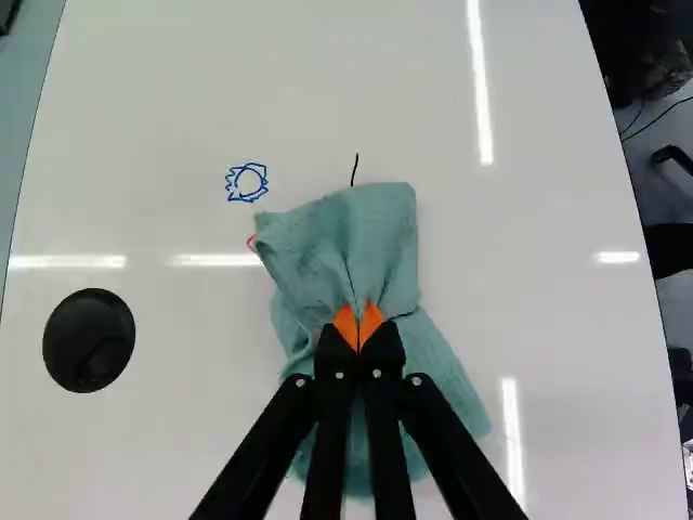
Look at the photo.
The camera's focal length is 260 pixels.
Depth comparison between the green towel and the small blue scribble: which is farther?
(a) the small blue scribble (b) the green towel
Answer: (a)
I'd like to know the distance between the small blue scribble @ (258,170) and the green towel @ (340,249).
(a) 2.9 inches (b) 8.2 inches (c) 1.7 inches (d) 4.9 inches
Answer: (d)
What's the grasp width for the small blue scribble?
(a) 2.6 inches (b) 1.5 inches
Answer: (b)
